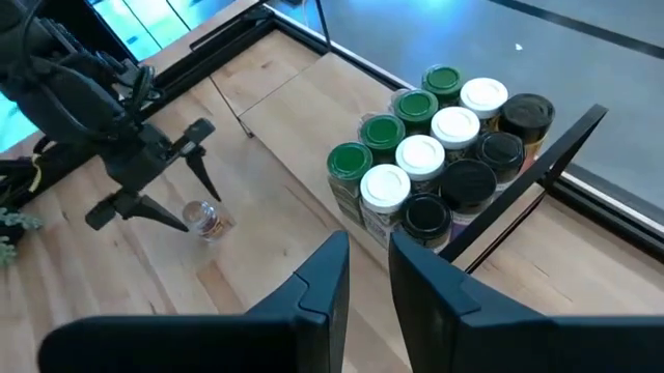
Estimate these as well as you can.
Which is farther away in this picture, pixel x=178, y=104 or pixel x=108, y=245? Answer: pixel x=178, y=104
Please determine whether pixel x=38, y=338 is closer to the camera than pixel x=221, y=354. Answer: nope
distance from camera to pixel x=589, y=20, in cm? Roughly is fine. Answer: 164 cm
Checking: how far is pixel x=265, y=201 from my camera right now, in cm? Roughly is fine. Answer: 50 cm
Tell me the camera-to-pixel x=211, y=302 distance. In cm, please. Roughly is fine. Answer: 44 cm
